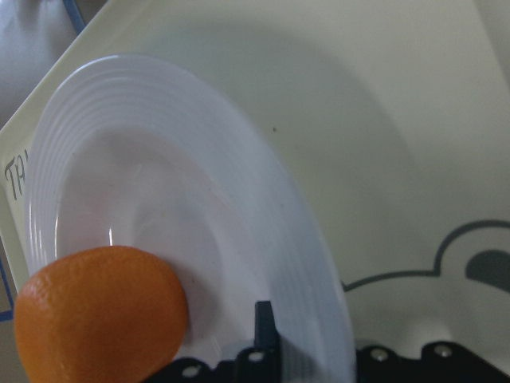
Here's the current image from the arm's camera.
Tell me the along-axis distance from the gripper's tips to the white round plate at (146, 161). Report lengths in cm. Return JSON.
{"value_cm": 1.9}

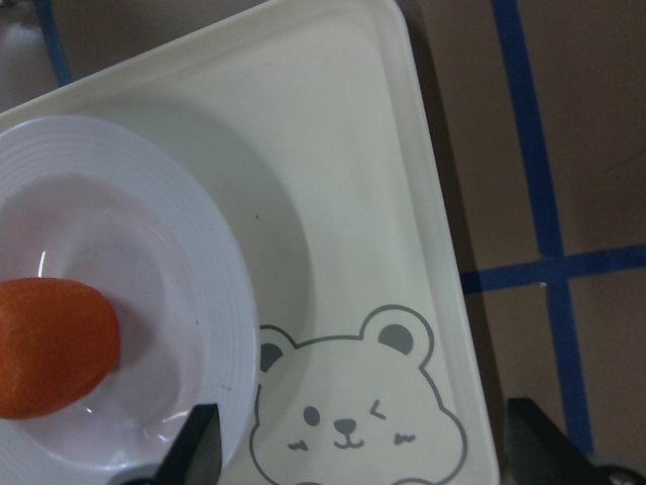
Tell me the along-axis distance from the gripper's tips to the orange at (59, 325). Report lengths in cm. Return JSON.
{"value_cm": 7.4}

